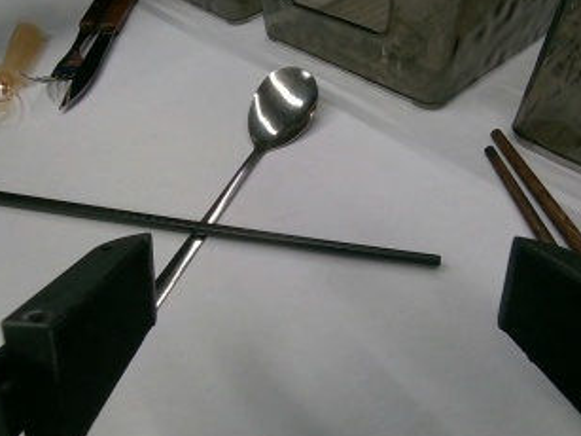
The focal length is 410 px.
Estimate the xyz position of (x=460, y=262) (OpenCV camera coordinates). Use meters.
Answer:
(0.065, 0.017, 0.157)

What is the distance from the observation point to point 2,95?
0.913ft

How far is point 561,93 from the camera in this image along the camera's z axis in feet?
0.563

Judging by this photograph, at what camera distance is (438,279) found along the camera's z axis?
15.3 centimetres

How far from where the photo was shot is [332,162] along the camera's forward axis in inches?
8.01

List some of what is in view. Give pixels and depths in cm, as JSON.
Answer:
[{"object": "small amber plastic spoon", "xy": [2, 74], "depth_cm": 28.8}, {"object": "metal spoon", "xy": [282, 99], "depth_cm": 21.7}]

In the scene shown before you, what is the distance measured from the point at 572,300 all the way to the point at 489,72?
0.667 feet

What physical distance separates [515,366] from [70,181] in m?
0.219

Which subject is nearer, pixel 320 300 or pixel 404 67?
pixel 320 300

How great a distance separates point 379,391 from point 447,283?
48 millimetres

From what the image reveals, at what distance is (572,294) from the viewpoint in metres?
0.073

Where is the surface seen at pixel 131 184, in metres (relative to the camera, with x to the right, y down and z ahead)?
(-0.081, -0.017, 0.210)

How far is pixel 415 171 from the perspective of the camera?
0.630 ft

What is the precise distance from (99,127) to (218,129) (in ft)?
0.255

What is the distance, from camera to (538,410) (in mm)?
121

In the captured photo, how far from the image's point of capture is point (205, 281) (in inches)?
6.51

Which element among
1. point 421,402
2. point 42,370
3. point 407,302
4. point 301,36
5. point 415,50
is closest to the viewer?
point 42,370

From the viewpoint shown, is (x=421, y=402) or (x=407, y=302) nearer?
(x=421, y=402)
